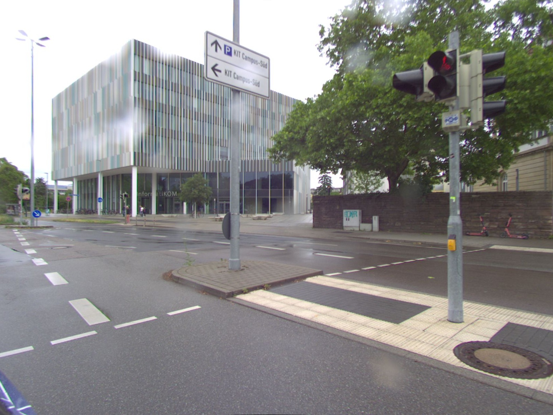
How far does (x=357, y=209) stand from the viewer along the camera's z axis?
75.5 feet

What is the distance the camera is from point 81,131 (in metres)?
70.3

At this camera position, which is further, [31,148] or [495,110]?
[31,148]

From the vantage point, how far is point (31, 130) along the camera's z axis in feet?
86.2

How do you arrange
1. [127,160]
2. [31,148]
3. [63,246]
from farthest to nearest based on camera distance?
1. [127,160]
2. [31,148]
3. [63,246]

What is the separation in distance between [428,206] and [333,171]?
11026mm

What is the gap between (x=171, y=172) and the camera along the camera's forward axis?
61.6 metres

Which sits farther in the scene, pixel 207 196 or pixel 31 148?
pixel 207 196

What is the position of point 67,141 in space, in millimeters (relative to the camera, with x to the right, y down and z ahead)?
(-46815, -14257, 76198)

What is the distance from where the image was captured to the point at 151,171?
6072 centimetres

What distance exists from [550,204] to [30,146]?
1326 inches

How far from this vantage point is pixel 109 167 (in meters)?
60.4

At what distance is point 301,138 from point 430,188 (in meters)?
8.16

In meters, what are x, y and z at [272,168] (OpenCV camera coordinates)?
(-0.68, -6.96, 63.49)

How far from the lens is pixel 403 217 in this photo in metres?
21.1

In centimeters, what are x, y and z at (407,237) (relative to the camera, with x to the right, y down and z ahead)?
(705, 157, 1868)

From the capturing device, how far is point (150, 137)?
57071mm

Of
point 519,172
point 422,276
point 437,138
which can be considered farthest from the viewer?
point 519,172

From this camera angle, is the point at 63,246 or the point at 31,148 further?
the point at 31,148

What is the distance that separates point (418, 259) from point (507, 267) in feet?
7.01

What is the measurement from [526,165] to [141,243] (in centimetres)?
3149

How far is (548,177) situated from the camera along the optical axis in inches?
1061

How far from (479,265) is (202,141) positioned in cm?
6086
